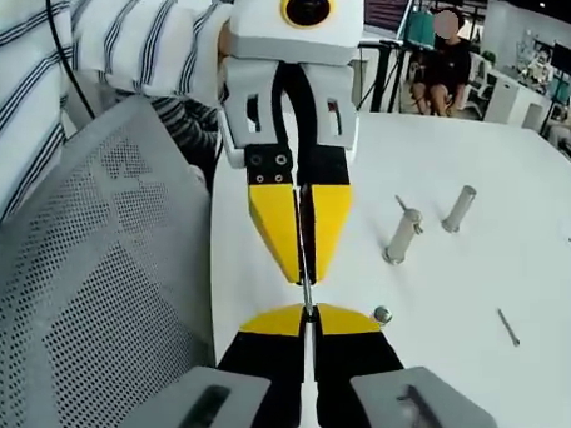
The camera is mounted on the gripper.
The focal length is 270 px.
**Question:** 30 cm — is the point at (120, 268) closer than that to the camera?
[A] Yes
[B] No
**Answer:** [A] Yes

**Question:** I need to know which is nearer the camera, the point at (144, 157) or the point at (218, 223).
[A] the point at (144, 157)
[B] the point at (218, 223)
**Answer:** [A] the point at (144, 157)

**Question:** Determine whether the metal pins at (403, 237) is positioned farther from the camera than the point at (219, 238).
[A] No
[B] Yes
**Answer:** [A] No

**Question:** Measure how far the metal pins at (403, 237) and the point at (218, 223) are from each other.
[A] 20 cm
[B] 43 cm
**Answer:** [A] 20 cm

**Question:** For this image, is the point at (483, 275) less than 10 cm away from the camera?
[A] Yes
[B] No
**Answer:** [B] No

